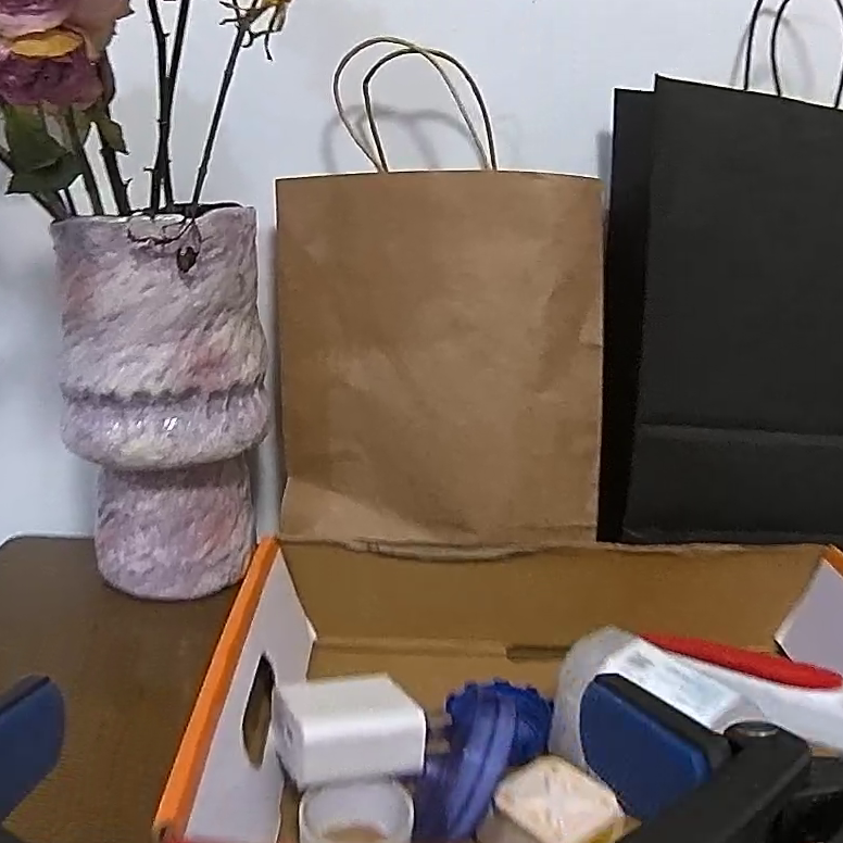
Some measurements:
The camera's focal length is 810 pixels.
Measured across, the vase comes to 12.5 cm.
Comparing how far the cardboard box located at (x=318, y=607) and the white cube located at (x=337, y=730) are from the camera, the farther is the cardboard box.
